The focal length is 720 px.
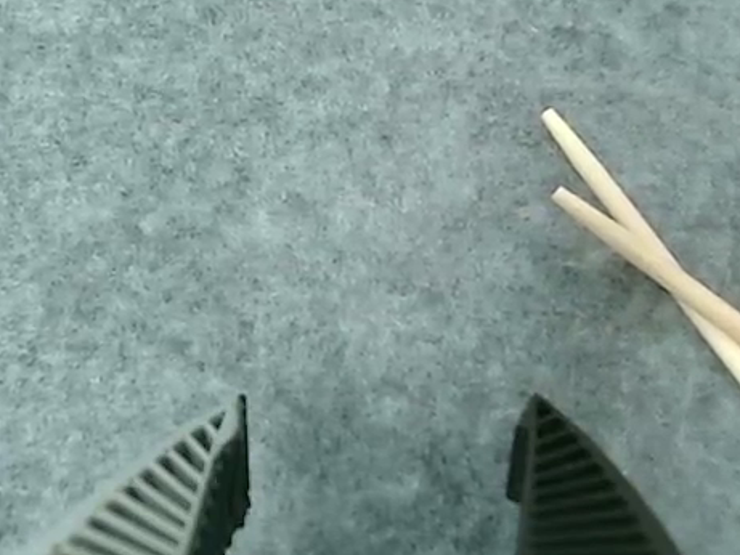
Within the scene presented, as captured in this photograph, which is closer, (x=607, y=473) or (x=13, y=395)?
(x=607, y=473)

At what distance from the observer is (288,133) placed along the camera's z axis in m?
0.165

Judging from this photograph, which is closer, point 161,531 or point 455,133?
point 161,531

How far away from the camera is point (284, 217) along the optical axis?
0.160 meters

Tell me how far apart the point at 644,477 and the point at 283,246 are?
90 mm

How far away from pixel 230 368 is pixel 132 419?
23 mm

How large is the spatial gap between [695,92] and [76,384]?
0.503 feet

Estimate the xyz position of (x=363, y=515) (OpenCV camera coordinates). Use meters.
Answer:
(-0.001, 0.049, 0.148)

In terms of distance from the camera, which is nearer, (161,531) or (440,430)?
(161,531)

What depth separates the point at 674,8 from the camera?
178 millimetres

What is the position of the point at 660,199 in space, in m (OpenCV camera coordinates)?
(0.065, -0.017, 0.167)

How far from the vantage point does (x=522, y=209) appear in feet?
0.539

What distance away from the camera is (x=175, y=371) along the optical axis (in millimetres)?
151

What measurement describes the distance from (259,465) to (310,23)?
10.2cm

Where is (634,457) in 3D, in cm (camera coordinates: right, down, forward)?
(5.5, 3.8, 15.4)

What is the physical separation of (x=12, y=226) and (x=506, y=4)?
0.124m

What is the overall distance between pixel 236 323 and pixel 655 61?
0.374 ft

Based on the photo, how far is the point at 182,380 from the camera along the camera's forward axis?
151 millimetres

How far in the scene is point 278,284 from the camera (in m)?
0.157

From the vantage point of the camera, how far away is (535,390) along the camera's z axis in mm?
155

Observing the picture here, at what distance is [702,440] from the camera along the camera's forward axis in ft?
0.510
